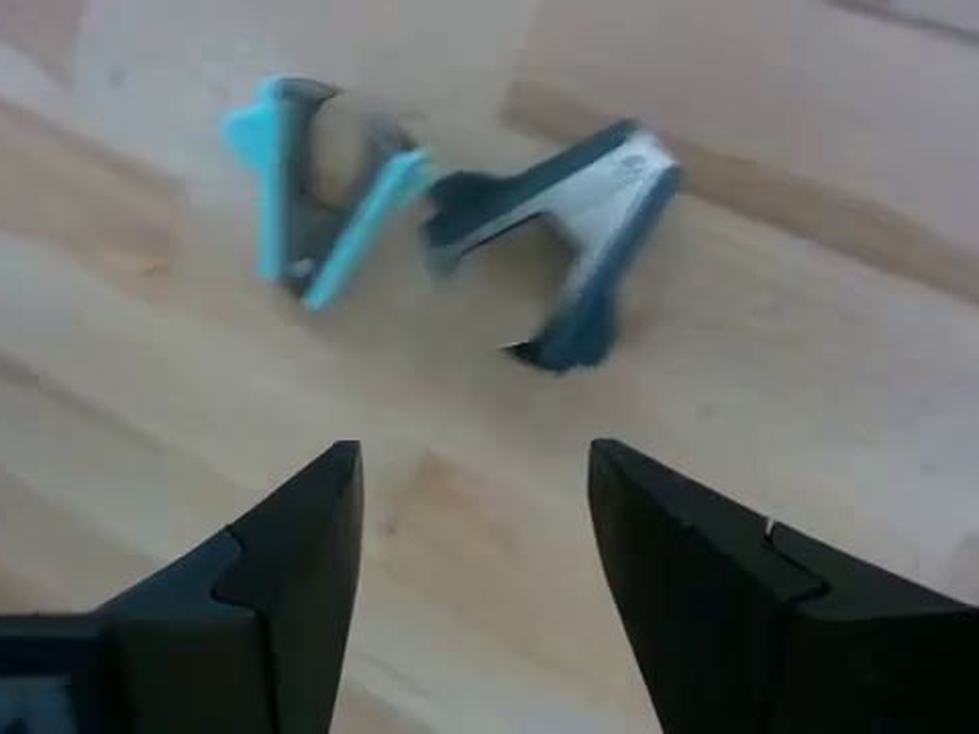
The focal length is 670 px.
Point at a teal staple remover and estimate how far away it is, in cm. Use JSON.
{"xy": [319, 233], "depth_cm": 17.3}
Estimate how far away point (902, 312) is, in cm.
14.3
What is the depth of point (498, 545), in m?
0.191
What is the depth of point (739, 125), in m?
0.145
